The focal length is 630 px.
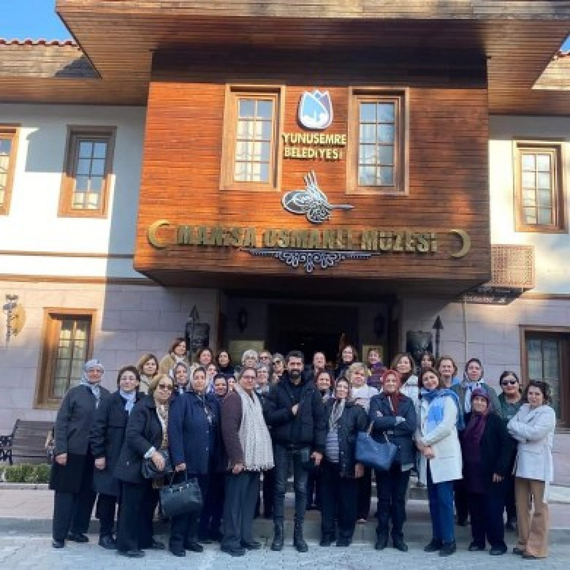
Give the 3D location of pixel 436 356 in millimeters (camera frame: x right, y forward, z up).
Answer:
(2712, 11242, -1280)

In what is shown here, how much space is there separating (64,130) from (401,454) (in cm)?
945

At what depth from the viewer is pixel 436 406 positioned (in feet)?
21.0

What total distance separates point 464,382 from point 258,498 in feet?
8.92

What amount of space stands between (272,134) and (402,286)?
3.38 m

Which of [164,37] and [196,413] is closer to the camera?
[196,413]

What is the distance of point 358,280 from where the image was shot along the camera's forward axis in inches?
406

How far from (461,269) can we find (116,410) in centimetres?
581

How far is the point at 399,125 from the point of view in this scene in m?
10.5

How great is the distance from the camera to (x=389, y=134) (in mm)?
10570

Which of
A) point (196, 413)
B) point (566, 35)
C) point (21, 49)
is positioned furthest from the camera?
point (21, 49)

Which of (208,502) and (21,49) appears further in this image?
(21,49)

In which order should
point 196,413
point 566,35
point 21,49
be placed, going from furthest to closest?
point 21,49 > point 566,35 > point 196,413

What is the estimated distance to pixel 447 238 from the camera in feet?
32.4

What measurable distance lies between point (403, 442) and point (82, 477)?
10.7ft

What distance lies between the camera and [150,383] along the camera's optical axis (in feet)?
21.1

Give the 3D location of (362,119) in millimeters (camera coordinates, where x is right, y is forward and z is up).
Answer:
(1308, 10625, 2788)

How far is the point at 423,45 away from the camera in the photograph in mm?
10156

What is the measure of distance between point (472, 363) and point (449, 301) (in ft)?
14.9

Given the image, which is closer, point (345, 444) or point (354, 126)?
point (345, 444)

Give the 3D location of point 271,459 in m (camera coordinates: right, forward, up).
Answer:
(-0.14, 6.25, -1.73)

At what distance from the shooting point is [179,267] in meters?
9.97

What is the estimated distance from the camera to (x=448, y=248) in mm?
9852
